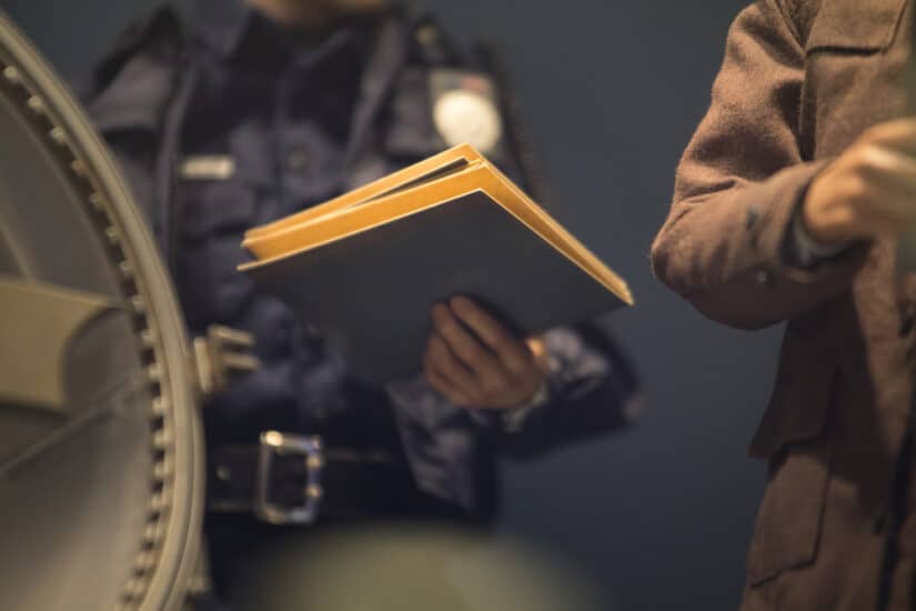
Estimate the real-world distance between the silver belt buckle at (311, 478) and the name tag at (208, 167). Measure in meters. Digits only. 0.33
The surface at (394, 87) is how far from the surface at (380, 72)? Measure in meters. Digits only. 0.02
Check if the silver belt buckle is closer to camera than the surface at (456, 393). no
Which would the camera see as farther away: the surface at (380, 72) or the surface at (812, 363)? surface at (380, 72)
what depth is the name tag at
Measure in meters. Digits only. 1.37
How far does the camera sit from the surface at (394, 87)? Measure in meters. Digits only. 1.38
